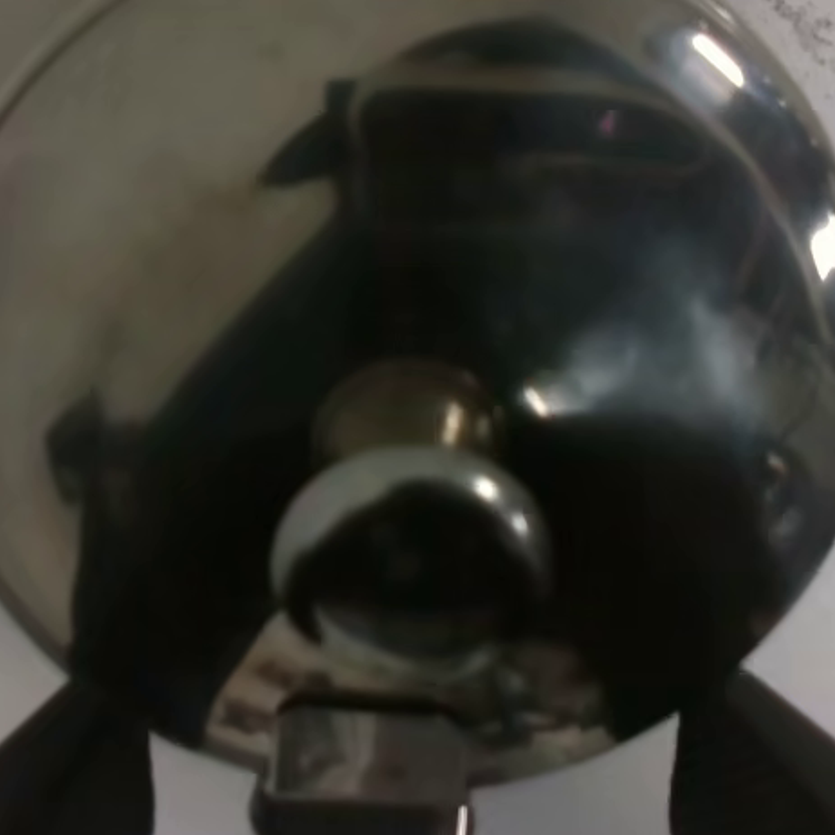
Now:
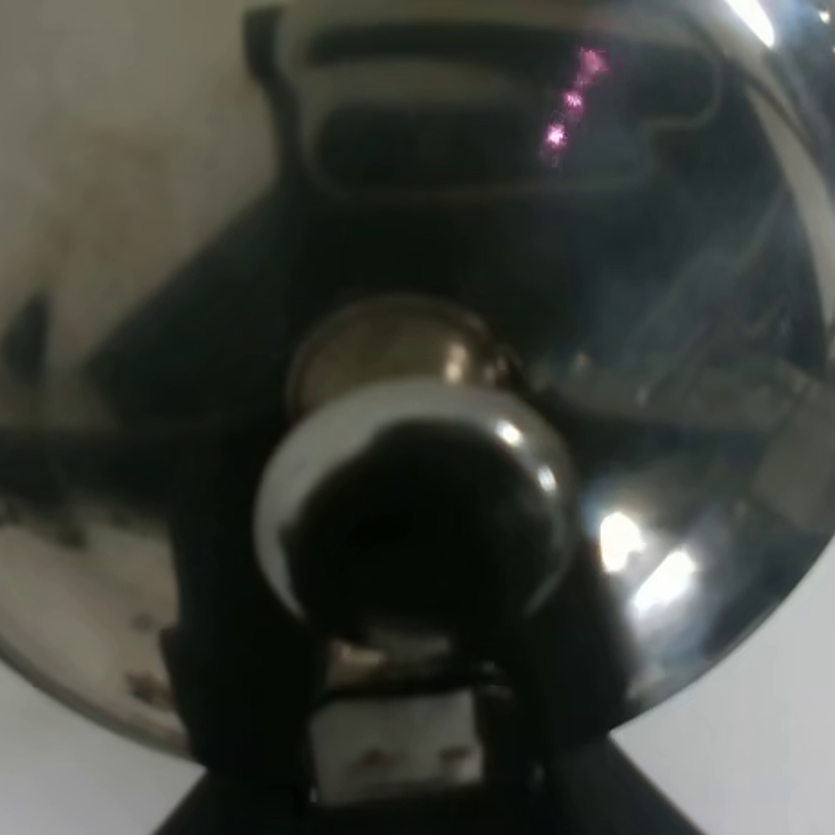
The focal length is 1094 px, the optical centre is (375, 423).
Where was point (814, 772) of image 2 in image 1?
out of view
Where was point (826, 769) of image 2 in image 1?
out of view
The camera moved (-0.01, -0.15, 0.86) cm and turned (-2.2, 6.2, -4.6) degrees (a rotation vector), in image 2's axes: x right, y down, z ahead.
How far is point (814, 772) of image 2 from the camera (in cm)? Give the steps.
In image 1: out of view, so can't triangulate
Depth ≈ 21.8 cm
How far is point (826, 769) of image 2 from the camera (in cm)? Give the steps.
In image 1: out of view, so can't triangulate
Depth ≈ 21.8 cm
